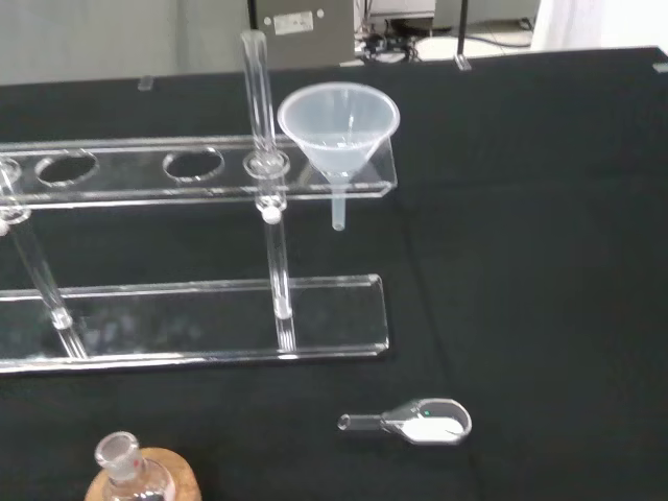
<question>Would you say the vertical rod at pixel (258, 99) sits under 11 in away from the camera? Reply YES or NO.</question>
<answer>NO</answer>
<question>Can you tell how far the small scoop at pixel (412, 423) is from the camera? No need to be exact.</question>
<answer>About 20 in</answer>
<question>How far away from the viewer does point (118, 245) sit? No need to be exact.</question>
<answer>About 28 in</answer>
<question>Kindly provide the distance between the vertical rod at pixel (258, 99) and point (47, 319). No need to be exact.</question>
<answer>About 13 in</answer>
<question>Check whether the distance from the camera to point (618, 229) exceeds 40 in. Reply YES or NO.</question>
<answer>NO</answer>
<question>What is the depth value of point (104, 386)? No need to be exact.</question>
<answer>About 22 in</answer>
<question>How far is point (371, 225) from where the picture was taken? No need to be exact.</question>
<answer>About 29 in</answer>
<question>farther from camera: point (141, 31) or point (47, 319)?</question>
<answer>Point (141, 31)</answer>
